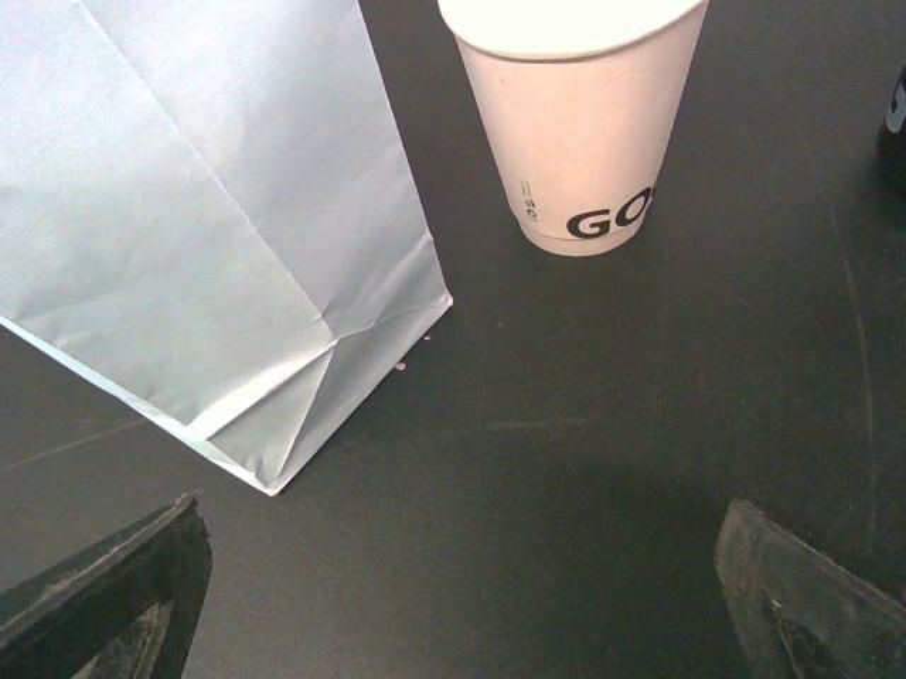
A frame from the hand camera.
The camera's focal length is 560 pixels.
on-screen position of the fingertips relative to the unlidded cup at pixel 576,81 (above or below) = Below.
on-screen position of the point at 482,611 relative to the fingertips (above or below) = Below.
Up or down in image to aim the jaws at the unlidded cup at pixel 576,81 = Up.
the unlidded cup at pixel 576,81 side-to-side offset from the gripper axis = 3.4 cm right.
